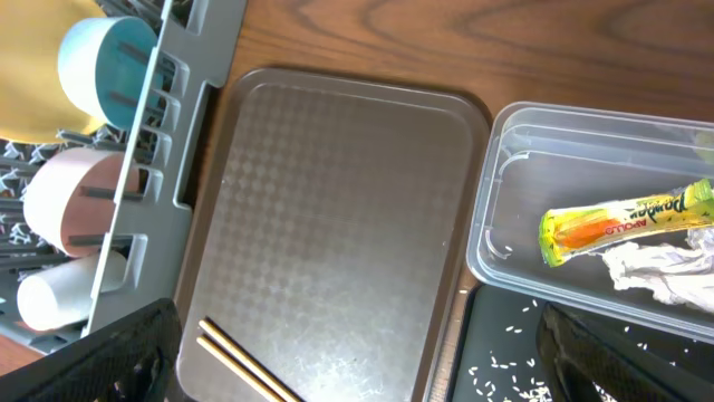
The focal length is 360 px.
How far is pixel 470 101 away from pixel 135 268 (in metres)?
0.39

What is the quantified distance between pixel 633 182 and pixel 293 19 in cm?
39.6

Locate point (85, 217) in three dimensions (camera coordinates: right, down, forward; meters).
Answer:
(-0.268, 0.018, 0.358)

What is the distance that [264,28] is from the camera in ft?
1.45

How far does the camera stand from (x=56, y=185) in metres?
0.34

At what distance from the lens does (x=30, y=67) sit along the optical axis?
1.264 feet

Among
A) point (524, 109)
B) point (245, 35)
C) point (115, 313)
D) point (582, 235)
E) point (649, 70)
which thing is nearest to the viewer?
point (524, 109)

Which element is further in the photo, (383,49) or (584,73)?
(383,49)

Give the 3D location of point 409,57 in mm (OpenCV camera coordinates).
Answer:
(61, -153, 390)

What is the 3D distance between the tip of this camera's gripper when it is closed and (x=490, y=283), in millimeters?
280

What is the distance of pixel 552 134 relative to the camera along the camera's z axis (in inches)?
13.32

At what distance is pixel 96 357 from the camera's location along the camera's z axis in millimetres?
65

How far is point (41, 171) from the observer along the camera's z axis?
1.168 ft

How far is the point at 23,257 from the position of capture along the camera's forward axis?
45.6 cm

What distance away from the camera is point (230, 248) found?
16.70 inches

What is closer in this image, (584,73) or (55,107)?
(584,73)

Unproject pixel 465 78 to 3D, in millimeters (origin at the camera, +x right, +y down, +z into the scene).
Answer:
(116, -124, 372)

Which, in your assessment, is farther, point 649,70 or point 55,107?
point 55,107

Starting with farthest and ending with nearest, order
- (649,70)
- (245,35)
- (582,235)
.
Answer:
(245,35), (649,70), (582,235)

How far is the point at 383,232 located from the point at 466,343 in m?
0.13

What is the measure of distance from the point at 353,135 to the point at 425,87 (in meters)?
0.09

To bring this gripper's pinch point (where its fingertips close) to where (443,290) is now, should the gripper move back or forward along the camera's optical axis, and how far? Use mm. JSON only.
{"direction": "forward", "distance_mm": 261}

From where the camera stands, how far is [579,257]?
32.3cm

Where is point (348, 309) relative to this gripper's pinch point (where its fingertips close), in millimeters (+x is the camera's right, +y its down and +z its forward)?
(-5, 81, 285)

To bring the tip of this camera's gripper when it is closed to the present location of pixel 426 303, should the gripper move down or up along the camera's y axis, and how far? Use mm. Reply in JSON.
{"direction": "down", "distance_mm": 68}

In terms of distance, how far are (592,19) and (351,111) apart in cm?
25.1
